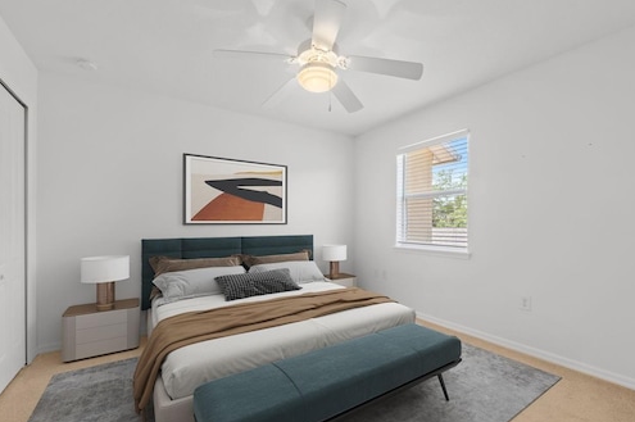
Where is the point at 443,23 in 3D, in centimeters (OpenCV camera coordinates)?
(91, -137, 230)

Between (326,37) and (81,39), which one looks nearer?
(326,37)

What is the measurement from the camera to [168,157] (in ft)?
11.3

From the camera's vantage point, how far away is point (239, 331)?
79.3 inches

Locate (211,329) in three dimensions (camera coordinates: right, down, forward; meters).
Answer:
(-0.74, 0.82, 1.98)

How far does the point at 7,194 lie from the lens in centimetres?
221

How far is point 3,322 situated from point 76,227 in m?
1.07

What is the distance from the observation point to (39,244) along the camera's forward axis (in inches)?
109

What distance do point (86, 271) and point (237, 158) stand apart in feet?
6.88

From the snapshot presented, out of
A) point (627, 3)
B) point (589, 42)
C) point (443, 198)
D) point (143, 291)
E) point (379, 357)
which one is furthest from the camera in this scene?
point (443, 198)

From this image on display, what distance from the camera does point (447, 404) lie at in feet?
6.91

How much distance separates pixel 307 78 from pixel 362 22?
60cm

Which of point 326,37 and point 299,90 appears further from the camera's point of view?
point 299,90

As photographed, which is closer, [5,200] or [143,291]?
[5,200]

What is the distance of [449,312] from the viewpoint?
12.0 ft

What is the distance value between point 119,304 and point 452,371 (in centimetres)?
319

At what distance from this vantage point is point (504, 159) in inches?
125

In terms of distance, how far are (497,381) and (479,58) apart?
2761 millimetres

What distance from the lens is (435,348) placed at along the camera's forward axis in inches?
81.7

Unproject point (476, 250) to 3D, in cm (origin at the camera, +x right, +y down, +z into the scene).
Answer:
(175, 45, 340)

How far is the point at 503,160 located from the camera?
320 cm

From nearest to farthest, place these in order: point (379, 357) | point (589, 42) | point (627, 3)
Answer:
point (379, 357), point (627, 3), point (589, 42)

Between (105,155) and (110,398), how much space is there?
7.71 ft
